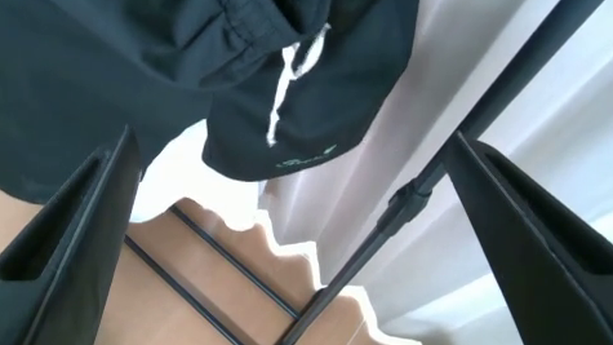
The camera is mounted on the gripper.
(1) From this vantage point, how far off is the point at (368,88)? I need it in centimeters. Just the number.
Solution: 57.0
(2) Distance, the point at (576,142) to the point at (368,88)? I need it in centimeters. Just the number.
Solution: 27.4
(3) Camera-to-point at (149,242) range? I need it in centimeters. Just the number.
Solution: 117.7
